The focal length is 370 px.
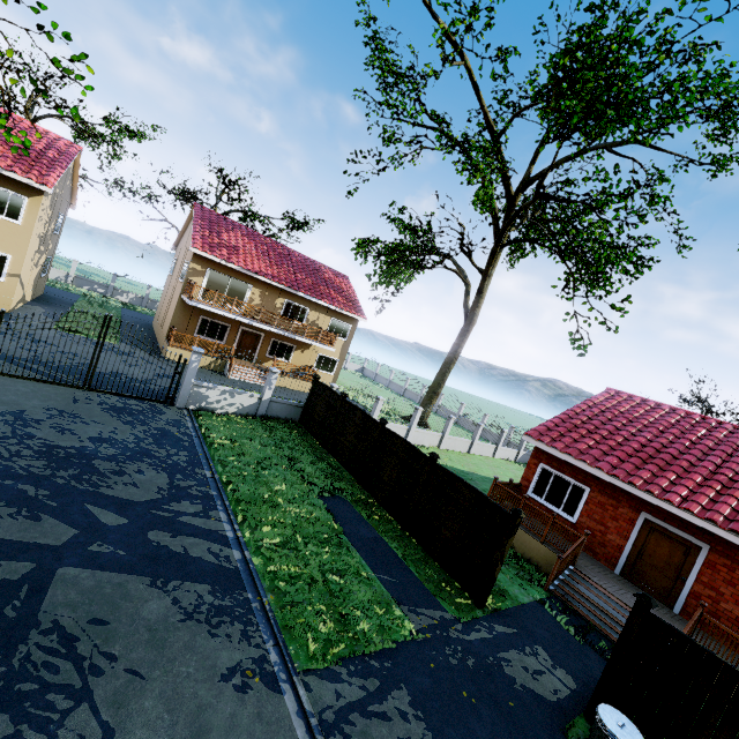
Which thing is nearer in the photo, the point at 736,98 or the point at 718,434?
the point at 718,434

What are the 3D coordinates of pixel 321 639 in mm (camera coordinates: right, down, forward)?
(-859, 4834, 6625)

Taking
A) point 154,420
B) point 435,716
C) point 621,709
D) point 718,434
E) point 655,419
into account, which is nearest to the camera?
point 435,716

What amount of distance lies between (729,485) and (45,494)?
1830 centimetres

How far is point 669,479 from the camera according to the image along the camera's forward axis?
39.0 feet

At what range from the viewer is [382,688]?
6062 mm

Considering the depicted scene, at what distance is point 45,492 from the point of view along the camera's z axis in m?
7.64

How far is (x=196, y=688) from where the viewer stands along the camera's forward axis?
510cm

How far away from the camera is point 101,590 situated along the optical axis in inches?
236

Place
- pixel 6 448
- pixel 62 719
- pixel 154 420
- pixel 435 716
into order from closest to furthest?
pixel 62 719
pixel 435 716
pixel 6 448
pixel 154 420

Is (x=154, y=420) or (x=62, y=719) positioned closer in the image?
(x=62, y=719)

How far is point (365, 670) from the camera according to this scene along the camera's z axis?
20.6 ft

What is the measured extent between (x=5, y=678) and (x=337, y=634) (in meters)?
4.63

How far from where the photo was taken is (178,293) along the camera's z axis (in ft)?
77.5

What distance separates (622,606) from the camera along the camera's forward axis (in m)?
10.1

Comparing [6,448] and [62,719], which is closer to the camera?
[62,719]

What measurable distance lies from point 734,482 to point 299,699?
14031mm

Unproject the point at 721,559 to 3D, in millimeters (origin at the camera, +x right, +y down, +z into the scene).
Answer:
(9932, 5366, 10438)

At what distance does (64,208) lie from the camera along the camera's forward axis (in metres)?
24.9

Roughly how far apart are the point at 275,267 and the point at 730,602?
2718 centimetres

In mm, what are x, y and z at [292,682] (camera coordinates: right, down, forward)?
(-1185, 4839, 5703)

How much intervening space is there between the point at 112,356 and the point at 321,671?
18262 mm

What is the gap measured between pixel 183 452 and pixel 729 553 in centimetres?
1614
